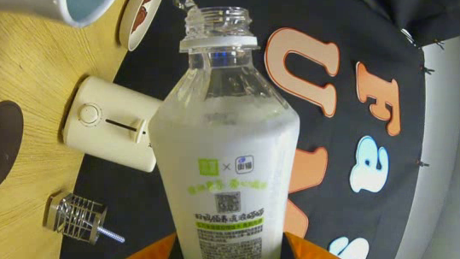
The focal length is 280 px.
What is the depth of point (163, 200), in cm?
63.8
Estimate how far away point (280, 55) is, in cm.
85.1
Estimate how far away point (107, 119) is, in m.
0.354
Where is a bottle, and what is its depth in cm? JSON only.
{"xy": [224, 122], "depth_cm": 8.7}
